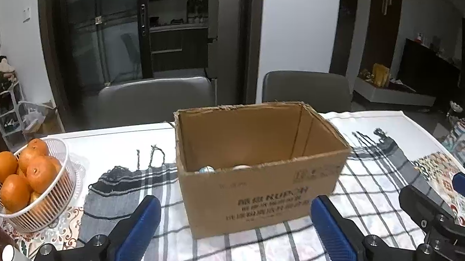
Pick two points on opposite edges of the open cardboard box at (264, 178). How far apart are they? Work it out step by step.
True size ≈ 20.3 cm
Edge pixels: (257, 104), (270, 225)
Size in the image = √((270 - 257)² + (225 - 104)²) = 122 px
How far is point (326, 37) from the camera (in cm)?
131.8
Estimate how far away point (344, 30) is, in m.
2.465
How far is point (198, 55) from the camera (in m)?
3.085
